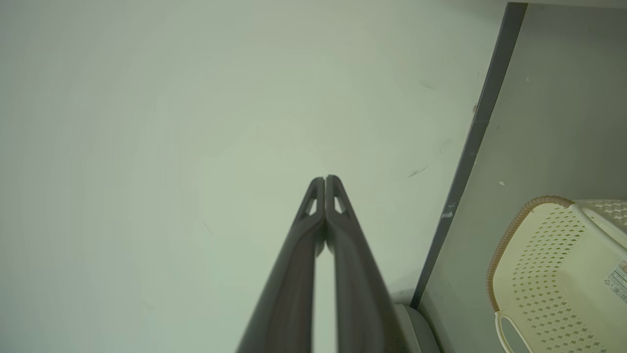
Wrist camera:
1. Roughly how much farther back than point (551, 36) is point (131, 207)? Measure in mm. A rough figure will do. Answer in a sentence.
Relative to the camera, point (131, 207) is deeper than point (551, 36) by 178 mm.
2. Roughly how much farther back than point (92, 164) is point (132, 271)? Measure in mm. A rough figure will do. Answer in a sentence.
Relative to the camera, point (132, 271) is deeper than point (92, 164) by 165 mm.
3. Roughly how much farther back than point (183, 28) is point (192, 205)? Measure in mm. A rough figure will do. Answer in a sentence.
Relative to the camera, point (192, 205) is deeper than point (183, 28) by 187 mm.
